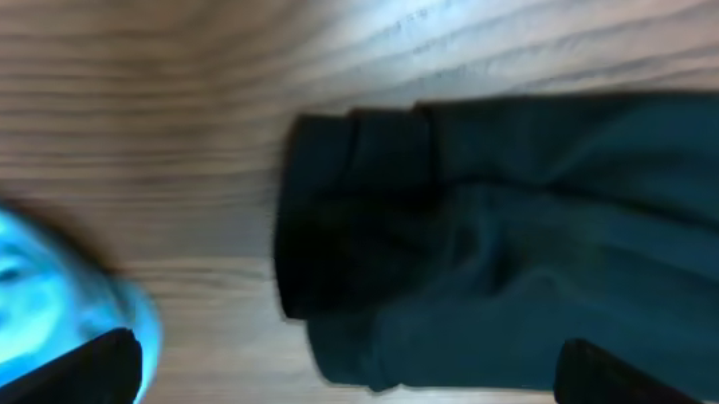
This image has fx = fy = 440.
[request] how far is the point at (x=454, y=105) from the point at (x=491, y=130) in real life
[mm]
[reply] approx. 18 millimeters
[request] Give me the range from the camera to the point at (x=38, y=389). [mm]
[reply] approx. 65 millimeters
[request] What is the direct line distance between the point at (x=57, y=87) and the point at (x=38, y=389), in mm?
[reply] approx. 142 millimeters
[request] Who's farther from the camera here, the point at (x=392, y=24) or the point at (x=87, y=377)?
[reply] the point at (x=392, y=24)
